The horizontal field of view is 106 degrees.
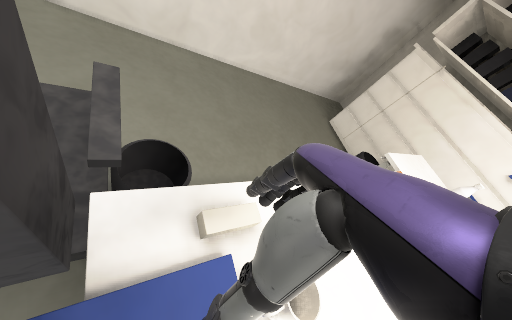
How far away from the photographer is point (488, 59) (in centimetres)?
229.7

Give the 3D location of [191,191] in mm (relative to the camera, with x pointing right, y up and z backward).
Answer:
(-150, -73, -451)

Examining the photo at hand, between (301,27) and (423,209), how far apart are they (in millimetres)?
2705

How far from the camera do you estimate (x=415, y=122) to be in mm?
2135

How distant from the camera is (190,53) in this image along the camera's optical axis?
206.0 centimetres

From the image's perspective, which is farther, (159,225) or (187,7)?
(187,7)

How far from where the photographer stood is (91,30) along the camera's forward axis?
1.519 meters

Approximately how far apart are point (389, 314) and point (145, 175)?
125.2cm

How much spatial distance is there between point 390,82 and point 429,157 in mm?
971

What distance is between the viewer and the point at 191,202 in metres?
0.438

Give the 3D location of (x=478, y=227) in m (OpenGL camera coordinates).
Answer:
(0.078, -0.024, -0.068)

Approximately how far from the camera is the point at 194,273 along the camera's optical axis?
338 mm

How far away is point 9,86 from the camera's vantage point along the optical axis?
9.0cm

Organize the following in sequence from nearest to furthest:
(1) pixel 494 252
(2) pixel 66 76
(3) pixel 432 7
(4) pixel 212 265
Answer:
(1) pixel 494 252, (4) pixel 212 265, (2) pixel 66 76, (3) pixel 432 7

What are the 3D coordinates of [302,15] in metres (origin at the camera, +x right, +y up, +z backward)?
(0.510, 1.584, -2.129)

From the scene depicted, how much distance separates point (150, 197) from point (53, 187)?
9.68 inches

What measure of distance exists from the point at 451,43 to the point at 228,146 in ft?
9.561

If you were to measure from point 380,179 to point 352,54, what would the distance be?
135.74 inches

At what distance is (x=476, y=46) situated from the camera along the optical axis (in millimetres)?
2292

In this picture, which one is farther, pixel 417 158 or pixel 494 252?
pixel 417 158

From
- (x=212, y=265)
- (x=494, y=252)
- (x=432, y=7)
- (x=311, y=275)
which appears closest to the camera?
(x=494, y=252)

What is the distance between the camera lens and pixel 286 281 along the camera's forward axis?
0.129 meters
